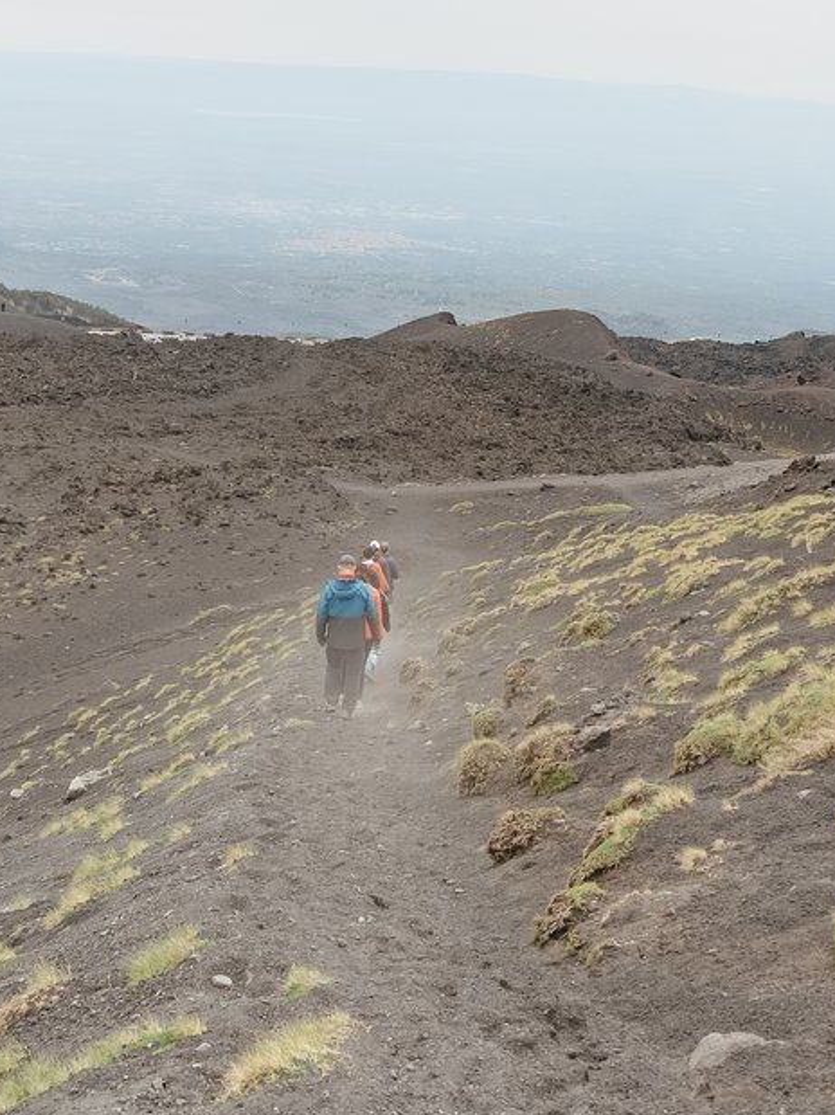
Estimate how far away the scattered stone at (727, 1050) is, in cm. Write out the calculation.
Opposite edges: (688, 1070), (763, 1036)
Actual size ≈ 37.1 cm
Size in pixels = sqrt((763 - 688)^2 + (1070 - 1036)^2) = 82 px
Focal length ≈ 1460 px
Distance from the camera = focal length * actual size / size in pixels = 1460 * 37.1 / 82 = 660.6 cm
